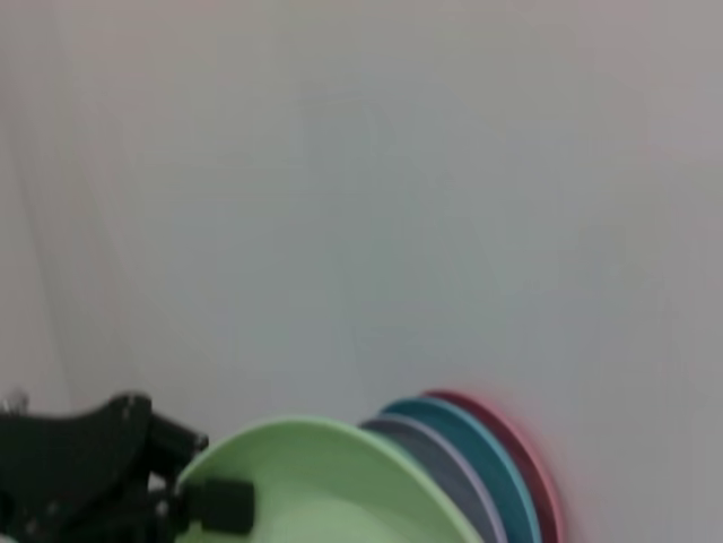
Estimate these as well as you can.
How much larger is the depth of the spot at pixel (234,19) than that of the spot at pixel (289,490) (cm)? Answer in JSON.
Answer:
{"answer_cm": 11.7}
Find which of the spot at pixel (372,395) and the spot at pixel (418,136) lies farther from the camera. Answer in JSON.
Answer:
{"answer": "spot at pixel (372,395)"}
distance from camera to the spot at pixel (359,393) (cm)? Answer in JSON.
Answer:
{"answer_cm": 59.6}
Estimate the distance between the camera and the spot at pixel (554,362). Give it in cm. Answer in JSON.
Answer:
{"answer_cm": 46.8}
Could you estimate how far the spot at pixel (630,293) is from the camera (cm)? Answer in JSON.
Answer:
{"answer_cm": 42.1}
